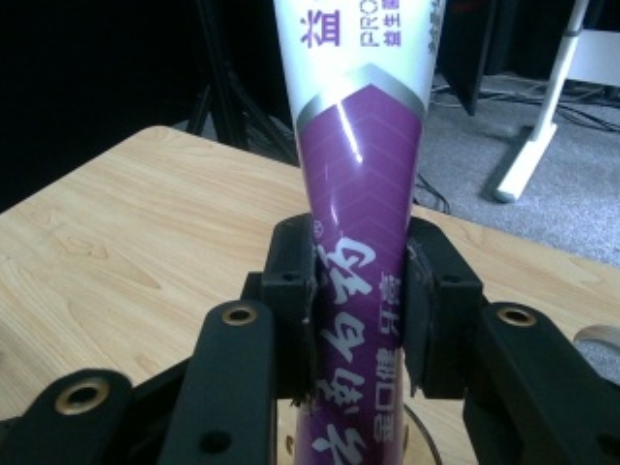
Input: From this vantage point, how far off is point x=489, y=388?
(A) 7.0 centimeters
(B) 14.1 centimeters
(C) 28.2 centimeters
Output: (A)
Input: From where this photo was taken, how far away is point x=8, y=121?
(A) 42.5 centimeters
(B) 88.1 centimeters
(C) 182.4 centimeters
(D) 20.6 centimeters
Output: (B)
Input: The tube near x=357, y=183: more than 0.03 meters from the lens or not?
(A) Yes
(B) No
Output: (A)
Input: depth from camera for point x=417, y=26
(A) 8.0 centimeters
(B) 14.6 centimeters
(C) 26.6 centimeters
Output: (A)
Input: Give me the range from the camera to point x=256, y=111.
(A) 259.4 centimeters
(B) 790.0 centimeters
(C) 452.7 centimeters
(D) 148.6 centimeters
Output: (D)
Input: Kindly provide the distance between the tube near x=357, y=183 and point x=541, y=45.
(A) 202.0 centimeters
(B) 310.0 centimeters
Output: (A)
